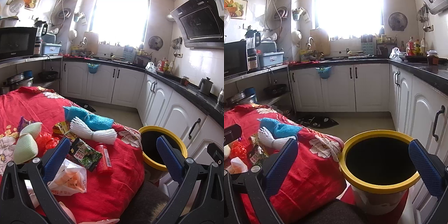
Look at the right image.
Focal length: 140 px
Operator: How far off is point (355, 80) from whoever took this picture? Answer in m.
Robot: 1.53
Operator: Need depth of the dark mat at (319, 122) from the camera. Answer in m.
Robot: 1.72
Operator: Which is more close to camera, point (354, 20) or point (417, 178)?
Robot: point (417, 178)
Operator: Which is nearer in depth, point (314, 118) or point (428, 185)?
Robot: point (428, 185)
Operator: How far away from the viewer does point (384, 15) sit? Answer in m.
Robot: 1.55
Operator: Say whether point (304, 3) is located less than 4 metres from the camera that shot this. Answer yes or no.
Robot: yes
